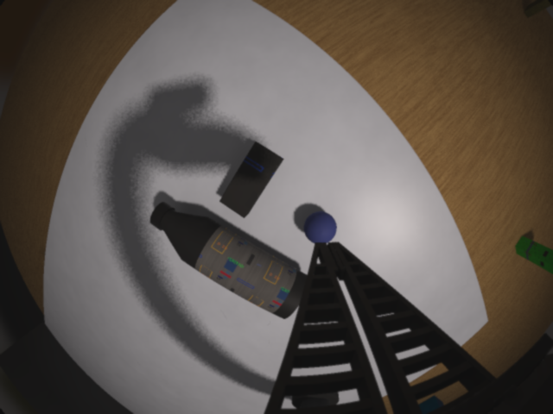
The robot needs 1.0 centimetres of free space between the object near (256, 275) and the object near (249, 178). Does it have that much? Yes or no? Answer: Yes.
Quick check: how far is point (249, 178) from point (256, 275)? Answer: Around 9.2 centimetres.
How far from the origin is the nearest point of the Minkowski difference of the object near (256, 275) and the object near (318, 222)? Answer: Around 3.4 centimetres.
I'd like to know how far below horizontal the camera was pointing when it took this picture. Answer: Around 77 degrees.
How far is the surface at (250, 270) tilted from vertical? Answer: Around 55 degrees.
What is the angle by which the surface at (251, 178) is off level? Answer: Around 0 degrees.
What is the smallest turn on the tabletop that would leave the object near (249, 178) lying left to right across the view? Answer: Around 57 degrees.
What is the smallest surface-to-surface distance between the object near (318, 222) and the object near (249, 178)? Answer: Around 5.2 centimetres.
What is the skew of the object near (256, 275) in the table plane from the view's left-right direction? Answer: Around 30 degrees.
